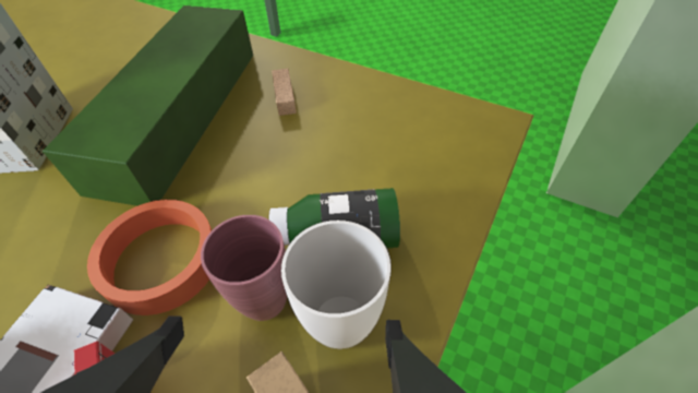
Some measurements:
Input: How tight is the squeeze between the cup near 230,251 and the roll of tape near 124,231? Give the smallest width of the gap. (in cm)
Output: 3
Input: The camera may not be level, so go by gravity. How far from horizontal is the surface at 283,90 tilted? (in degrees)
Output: 0
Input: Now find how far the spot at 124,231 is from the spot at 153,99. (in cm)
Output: 12
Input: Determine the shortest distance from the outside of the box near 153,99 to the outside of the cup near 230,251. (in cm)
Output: 12
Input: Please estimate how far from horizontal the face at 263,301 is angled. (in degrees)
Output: 86
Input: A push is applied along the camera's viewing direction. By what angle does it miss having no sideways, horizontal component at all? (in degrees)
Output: 39
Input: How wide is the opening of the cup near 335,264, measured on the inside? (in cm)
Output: 6
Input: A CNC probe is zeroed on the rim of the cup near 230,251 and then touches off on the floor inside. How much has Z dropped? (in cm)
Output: 7
